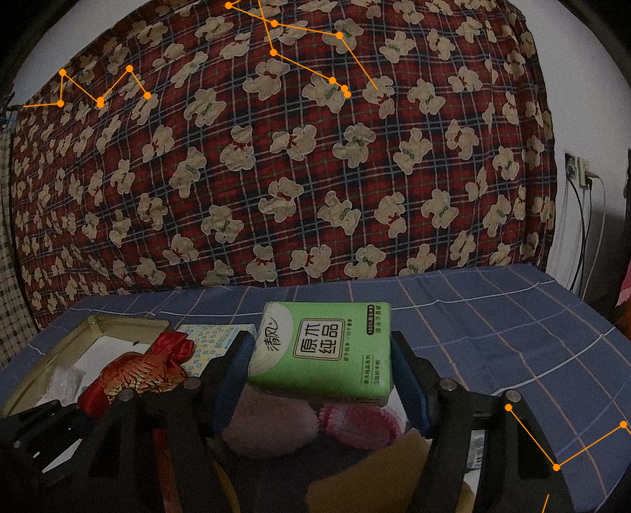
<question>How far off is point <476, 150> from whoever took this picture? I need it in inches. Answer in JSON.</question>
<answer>{"value_in": 13.2}</answer>
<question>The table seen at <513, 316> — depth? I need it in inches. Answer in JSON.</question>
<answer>{"value_in": 10.4}</answer>
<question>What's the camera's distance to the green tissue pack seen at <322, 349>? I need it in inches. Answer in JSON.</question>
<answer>{"value_in": 4.1}</answer>
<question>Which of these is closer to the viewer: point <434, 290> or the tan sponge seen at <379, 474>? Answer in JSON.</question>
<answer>{"value": "tan sponge seen at <379, 474>"}</answer>
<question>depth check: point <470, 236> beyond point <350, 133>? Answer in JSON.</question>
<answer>{"value": true}</answer>
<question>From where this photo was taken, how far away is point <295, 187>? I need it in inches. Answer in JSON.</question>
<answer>{"value_in": 14.5}</answer>
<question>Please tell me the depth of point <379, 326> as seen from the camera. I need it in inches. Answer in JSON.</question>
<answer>{"value_in": 4.2}</answer>
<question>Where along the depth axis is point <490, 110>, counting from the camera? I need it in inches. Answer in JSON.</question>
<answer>{"value_in": 11.7}</answer>
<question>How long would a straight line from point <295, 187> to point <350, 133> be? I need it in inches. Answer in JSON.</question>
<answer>{"value_in": 4.9}</answer>
